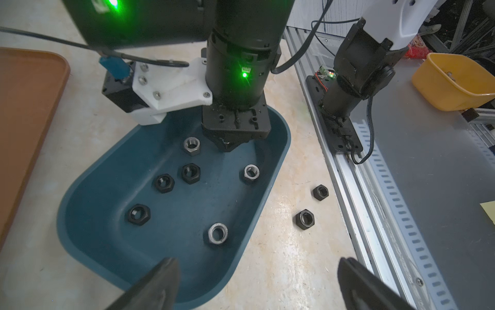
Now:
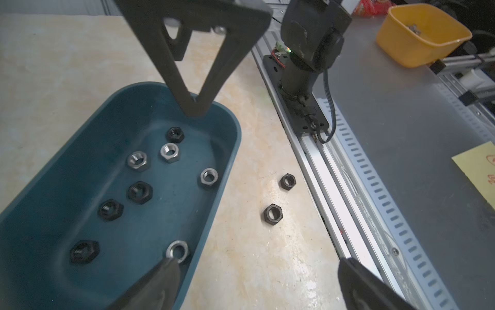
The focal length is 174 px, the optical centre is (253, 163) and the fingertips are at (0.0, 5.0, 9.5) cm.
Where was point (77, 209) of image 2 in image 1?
[138, 176]
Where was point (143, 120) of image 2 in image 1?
[200, 112]
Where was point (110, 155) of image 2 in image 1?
[171, 135]
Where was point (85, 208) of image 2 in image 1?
[143, 177]
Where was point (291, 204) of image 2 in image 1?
[321, 214]
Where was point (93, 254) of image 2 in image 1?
[146, 218]
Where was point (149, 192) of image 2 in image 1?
[199, 174]
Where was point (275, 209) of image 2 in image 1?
[308, 215]
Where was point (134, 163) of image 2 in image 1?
[188, 147]
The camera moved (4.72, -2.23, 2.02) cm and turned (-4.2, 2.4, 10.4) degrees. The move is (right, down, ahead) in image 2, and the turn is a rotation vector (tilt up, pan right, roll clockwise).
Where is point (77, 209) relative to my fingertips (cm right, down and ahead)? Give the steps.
Same point in image 1: (138, 176)
Lens distortion: small
With the camera's turn undone = (138, 176) rotated by (4.2, -2.4, -10.4) degrees = (131, 185)
Disparity in x = 131 - 77 = 54 px
Pixels from centre = 131 - 253 = -122 px
Depth = (focal length × move right - pixels from centre × move ahead) / disparity = (174 × 4.72 - (-122) × 2.02) / 54 = (821.28 - (-246.44)) / 54 = 1067.72 / 54 = 19.8 cm
Right of the camera ≈ -20.1 cm
Down from the camera ≈ 4.8 cm
Offset = (right, down, depth) - fingertips = (-20.1, 4.8, 19.8) - (0.0, 5.0, 9.5) = (-20.1, -0.2, 10.3) cm
Would closing now pinch that exact spot? no
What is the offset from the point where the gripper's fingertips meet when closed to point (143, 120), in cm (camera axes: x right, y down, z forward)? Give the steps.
Same point in image 1: (200, 112)
Lens distortion: small
With the camera's turn undone = (200, 112) rotated by (4.2, -2.4, -10.4) degrees = (181, 109)
Disparity in x = 181 - 143 = 38 px
Pixels from centre = 181 - 253 = -72 px
Depth = (focal length × move right - pixels from centre × move ahead) / disparity = (174 × 4.72 - (-72) × 2.02) / 38 = (821.28 - (-145.44)) / 38 = 966.72 / 38 = 25.4 cm
Right of the camera ≈ -16.2 cm
Down from the camera ≈ -6.0 cm
Offset = (right, down, depth) - fingertips = (-16.2, -6.0, 25.4) - (0.0, 5.0, 9.5) = (-16.2, -11.0, 15.9) cm
Would closing now pinch that exact spot? no
